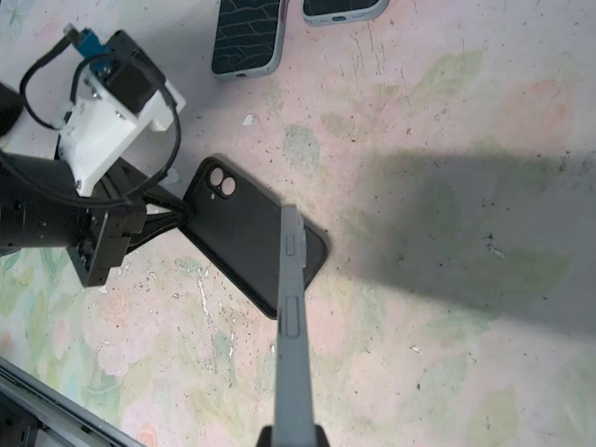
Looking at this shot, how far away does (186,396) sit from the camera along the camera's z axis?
28.3 centimetres

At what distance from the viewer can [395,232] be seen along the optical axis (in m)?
0.240

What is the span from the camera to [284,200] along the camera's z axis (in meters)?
0.282

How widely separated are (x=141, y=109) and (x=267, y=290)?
0.152m

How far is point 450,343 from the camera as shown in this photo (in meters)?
0.212

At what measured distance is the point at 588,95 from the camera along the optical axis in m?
0.213

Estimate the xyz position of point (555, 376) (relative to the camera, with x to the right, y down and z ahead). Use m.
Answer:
(0.149, 0.084, 0.188)

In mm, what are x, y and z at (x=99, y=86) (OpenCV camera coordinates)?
(-115, -73, 193)

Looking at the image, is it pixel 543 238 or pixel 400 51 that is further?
pixel 400 51

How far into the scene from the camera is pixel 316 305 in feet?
0.828

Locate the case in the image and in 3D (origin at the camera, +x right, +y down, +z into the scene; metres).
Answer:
(243, 233), at (-0.049, 0.010, 0.291)

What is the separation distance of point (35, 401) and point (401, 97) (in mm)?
502

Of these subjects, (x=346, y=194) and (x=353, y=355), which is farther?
(x=346, y=194)

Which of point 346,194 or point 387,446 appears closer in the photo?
point 387,446

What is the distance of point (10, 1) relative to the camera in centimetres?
56.4

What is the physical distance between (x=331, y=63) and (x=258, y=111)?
75mm

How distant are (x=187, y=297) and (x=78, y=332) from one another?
0.532ft

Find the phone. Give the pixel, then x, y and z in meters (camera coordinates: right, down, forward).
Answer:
(291, 304), at (-0.002, 0.024, 0.099)

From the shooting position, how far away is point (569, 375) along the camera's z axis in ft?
0.609
